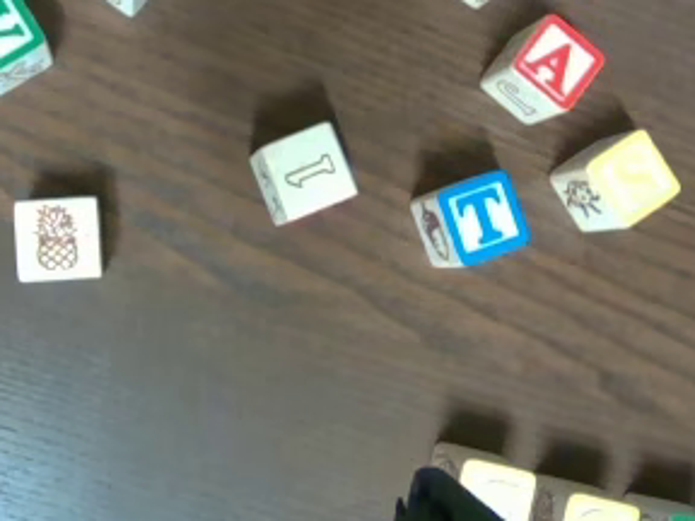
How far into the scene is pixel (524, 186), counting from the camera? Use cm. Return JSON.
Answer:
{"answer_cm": 35.6}
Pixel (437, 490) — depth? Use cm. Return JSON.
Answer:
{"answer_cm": 9.0}
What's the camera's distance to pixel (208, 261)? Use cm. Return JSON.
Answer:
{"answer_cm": 31.9}
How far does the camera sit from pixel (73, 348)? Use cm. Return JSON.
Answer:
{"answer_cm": 30.3}
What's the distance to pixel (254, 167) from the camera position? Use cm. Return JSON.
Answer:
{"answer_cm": 31.4}
